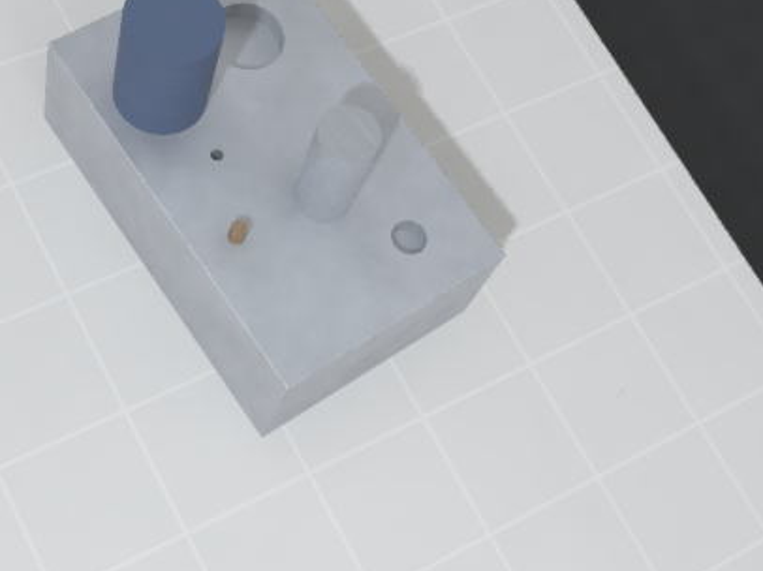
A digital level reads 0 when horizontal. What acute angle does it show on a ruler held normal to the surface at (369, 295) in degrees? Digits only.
90
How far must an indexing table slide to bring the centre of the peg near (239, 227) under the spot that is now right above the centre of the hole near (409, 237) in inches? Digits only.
3
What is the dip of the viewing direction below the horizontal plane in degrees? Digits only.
64
